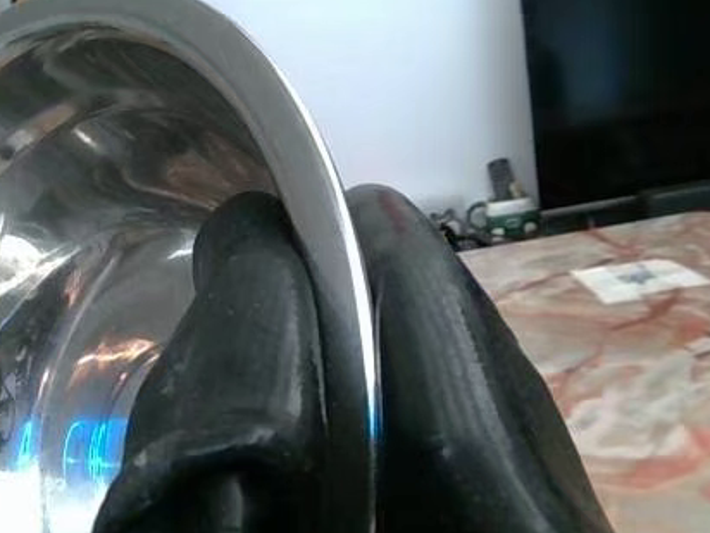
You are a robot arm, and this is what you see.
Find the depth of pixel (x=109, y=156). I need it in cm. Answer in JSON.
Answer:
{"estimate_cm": 13.6}
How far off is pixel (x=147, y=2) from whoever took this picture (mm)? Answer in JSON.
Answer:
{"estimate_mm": 91}
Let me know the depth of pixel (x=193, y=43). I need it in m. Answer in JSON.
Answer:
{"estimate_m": 0.085}
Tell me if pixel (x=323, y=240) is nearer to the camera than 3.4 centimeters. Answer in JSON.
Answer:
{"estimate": false}
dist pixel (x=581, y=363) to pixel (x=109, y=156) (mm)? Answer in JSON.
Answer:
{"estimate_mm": 496}
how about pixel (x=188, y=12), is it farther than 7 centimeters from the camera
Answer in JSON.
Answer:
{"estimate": true}
